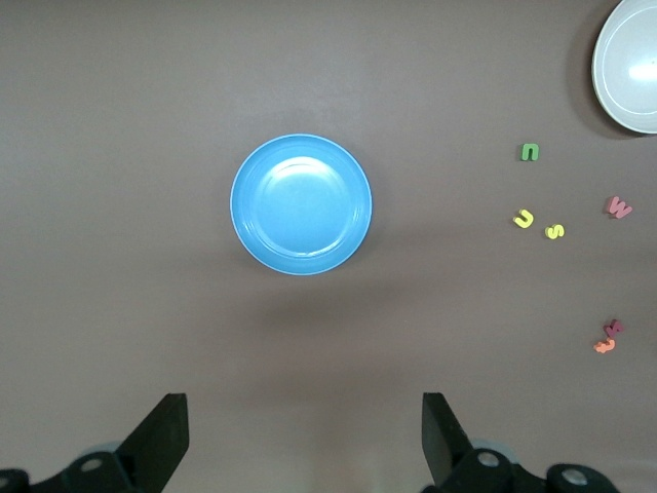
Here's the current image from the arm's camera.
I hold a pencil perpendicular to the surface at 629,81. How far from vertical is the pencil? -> 1 degree
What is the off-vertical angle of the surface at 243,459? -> 90 degrees
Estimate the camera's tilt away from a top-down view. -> 12 degrees
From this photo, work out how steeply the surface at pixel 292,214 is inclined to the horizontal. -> 1 degree
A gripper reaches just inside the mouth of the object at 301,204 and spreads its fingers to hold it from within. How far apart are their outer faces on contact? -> 18.5 cm
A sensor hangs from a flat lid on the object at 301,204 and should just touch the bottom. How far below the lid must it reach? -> 1.6 cm
